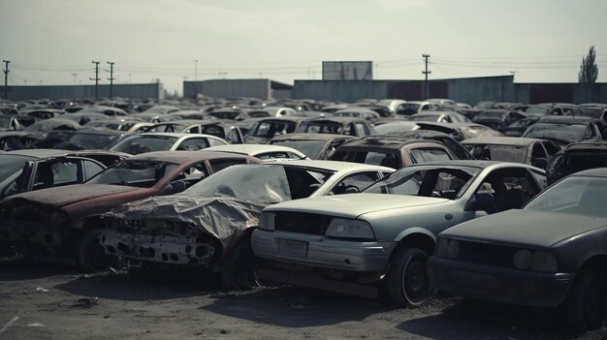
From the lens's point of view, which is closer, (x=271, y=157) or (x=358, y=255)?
(x=358, y=255)

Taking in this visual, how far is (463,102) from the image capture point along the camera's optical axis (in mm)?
72500

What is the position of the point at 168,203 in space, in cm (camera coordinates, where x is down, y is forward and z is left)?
(39, 982, 155)

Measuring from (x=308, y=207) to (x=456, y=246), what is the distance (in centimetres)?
171

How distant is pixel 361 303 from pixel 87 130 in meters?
13.6

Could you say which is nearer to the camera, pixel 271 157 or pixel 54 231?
pixel 54 231

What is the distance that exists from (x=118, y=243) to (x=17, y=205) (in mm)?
1847

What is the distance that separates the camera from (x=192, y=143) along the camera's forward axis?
57.6 feet

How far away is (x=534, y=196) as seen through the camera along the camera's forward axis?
10.3 meters

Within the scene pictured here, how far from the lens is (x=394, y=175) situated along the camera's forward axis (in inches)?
426

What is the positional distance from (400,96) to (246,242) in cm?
7069

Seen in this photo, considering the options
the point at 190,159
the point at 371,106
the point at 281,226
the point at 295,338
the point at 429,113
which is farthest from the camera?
the point at 371,106

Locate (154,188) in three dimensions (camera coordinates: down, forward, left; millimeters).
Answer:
(244, 11336, 1972)

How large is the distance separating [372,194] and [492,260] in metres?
2.45

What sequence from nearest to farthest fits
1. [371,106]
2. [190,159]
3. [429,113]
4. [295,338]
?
[295,338]
[190,159]
[429,113]
[371,106]

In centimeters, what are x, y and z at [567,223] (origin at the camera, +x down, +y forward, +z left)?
(51, 823, -254)

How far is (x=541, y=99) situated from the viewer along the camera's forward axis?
6612cm

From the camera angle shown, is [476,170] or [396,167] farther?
[396,167]

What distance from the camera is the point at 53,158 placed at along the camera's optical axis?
12844 mm

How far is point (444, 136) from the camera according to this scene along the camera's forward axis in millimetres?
18266

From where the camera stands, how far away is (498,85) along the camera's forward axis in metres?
68.1

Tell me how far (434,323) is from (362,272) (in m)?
0.90

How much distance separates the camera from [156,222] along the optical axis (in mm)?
9727
